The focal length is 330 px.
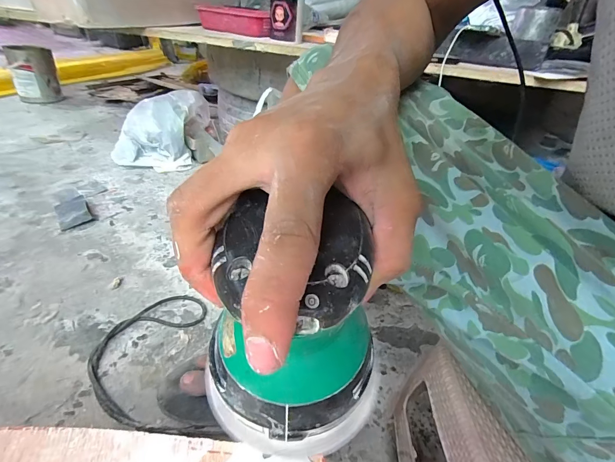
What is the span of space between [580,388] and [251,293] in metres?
0.207

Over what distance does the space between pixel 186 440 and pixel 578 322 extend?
0.795 ft

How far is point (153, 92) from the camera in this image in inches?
66.54

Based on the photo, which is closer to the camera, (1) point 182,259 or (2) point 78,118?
(1) point 182,259

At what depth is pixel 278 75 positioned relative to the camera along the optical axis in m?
1.012

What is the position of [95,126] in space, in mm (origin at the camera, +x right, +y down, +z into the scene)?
(-832, -410, 1314)

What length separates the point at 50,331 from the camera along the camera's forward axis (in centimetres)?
54.2

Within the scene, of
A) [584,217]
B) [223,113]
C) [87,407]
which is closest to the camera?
[584,217]

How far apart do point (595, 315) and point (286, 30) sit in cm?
82.7

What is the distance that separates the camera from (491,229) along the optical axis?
0.750 ft

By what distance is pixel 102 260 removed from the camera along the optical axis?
697 millimetres

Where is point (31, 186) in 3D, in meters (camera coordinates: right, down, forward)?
(-0.737, -0.118, 0.894)

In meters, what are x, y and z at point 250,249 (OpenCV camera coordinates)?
(-0.023, 0.008, 0.137)

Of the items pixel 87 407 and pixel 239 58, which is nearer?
pixel 87 407

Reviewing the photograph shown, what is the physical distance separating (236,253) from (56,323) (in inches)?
23.06

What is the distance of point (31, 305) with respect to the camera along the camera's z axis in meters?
0.585

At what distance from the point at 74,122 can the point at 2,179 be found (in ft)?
1.641

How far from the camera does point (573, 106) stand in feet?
3.572

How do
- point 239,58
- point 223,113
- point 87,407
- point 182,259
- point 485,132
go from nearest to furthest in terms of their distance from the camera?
point 182,259 < point 485,132 < point 87,407 < point 239,58 < point 223,113

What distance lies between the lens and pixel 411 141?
0.280 metres

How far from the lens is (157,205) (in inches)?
35.50

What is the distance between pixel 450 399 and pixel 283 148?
0.339m

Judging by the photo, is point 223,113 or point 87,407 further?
point 223,113
